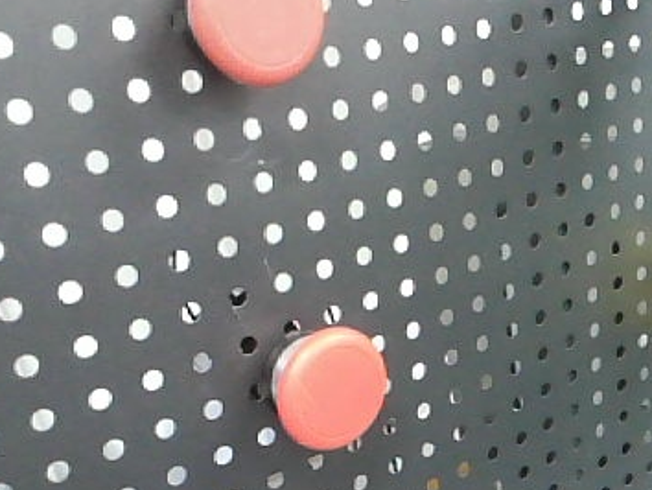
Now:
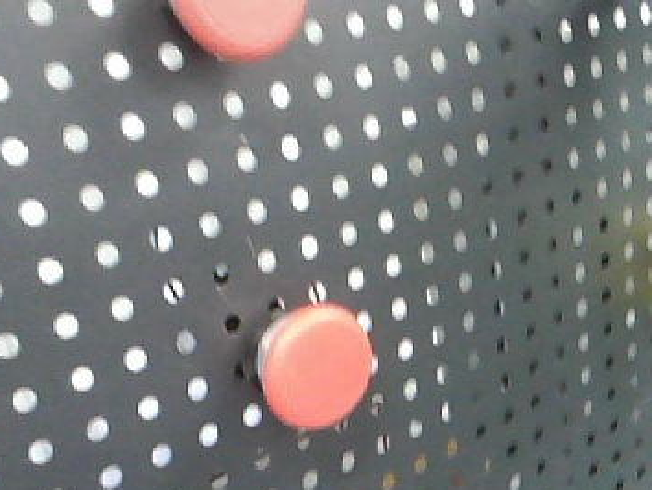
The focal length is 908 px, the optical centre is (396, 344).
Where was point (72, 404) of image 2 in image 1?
[89, 424]
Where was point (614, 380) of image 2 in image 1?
[626, 402]
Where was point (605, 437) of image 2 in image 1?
[617, 459]
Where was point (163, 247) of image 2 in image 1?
[180, 269]
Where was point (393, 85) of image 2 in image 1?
[408, 109]
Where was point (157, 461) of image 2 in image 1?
[172, 481]
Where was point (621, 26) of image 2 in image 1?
[636, 52]
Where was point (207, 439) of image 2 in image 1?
[221, 459]
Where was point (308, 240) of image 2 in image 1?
[323, 261]
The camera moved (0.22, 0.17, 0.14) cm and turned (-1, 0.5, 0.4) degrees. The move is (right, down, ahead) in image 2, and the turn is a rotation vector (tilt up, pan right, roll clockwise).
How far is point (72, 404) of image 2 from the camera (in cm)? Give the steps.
Same point in image 1: (89, 424)
Lens distortion: small
Without the rotation = (89, 424) rotated by (1, -0.5, -0.4) degrees = (81, 410)
Disparity in x = 81 - 72 = 9 px, too small to triangulate
Depth ≈ 26.2 cm
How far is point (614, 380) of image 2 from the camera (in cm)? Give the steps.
Same point in image 1: (626, 402)
Lens distortion: small
Without the rotation = (626, 402) rotated by (1, -0.5, -0.4) degrees = (618, 384)
Disparity in x = 618 - 614 = 4 px, too small to triangulate
Depth ≈ 41.2 cm
